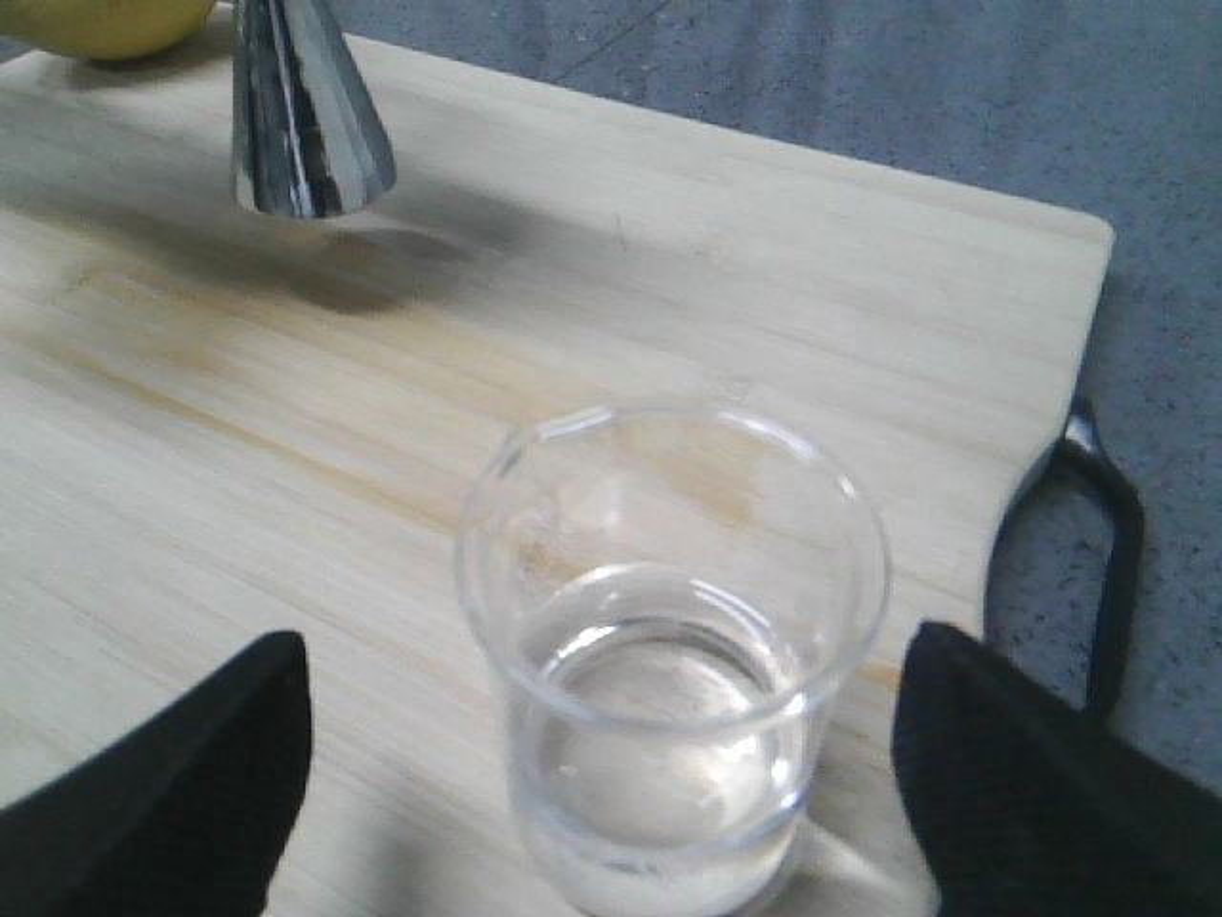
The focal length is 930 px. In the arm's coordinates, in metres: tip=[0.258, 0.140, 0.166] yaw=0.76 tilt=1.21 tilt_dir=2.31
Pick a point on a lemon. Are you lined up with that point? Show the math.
Lemon: at (104, 29)
Where the gripper would land if lowered vertically: (616, 818)
Error right in the picture ≈ -0.168 m
Error up in the picture ≈ 0.263 m
Picture right, in the arm's axes = (cos(yaw), sin(yaw)) = (cos(0.76), sin(0.76)) = (0.725, 0.689)
Picture up, in the arm's axes = (-sin(yaw), cos(yaw)) = (-0.689, 0.725)
Move = error right × picture right + error up × picture up = -0.168 × (0.725, 0.689) + 0.263 × (-0.689, 0.725) = (-0.303, 0.075) m
New position = tip + move = (0.258, 0.140) + (-0.303, 0.075) = (-0.045, 0.215) m
Distance to move = √((-0.303)² + 0.075²) = 0.312 m
Lined up (within 0.02 m)? 0.312 ≥ 0.02, so no
